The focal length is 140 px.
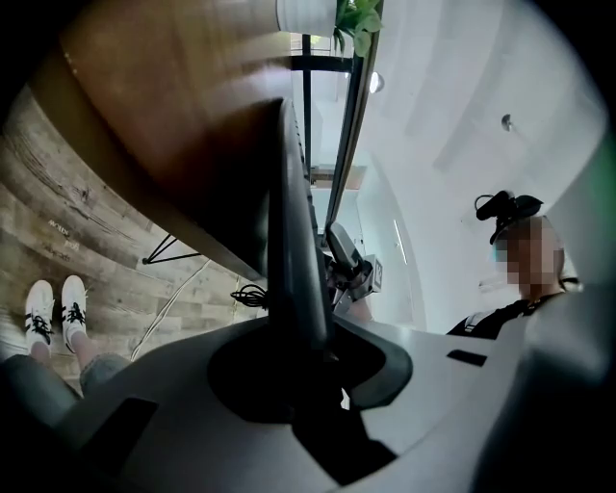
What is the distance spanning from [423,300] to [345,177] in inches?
70.46

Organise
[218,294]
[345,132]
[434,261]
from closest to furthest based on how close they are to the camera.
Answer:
1. [345,132]
2. [218,294]
3. [434,261]

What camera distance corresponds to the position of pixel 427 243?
1.764 metres

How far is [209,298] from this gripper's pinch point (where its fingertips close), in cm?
110.8

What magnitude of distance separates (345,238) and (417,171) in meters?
3.339

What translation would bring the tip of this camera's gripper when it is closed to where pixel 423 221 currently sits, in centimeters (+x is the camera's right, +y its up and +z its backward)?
(182.3, 38.0, -179.6)

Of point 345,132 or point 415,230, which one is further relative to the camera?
point 415,230

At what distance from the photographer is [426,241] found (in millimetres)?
1778

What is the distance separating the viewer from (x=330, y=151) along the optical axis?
308.7 centimetres

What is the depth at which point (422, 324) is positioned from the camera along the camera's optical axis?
138.8cm

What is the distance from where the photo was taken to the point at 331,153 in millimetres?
3079

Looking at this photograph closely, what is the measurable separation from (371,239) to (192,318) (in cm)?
395.8

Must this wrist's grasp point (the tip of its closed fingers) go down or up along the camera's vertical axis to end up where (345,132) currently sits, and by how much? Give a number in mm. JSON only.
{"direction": "up", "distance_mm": 564}

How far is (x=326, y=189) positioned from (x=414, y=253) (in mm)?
3282

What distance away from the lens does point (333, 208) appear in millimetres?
1095

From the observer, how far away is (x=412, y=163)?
244.9 cm

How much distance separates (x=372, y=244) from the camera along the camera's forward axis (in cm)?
371.2

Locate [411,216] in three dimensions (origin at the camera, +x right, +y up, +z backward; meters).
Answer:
(1.624, 0.415, -1.959)

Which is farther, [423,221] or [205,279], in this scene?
[423,221]

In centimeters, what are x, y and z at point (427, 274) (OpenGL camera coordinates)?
(160.7, -42.9, -158.5)

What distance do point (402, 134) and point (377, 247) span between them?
124.54 inches

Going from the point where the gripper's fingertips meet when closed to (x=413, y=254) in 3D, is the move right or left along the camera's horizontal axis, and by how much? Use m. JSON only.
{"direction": "right", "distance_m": 1.453}

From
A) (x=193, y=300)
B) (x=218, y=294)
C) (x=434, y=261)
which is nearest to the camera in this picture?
(x=193, y=300)

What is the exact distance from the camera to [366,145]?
2847 millimetres

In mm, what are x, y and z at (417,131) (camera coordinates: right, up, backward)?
(2775, 2812, -2584)

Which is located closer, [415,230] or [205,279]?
[205,279]

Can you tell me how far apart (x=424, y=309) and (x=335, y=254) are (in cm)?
202.0
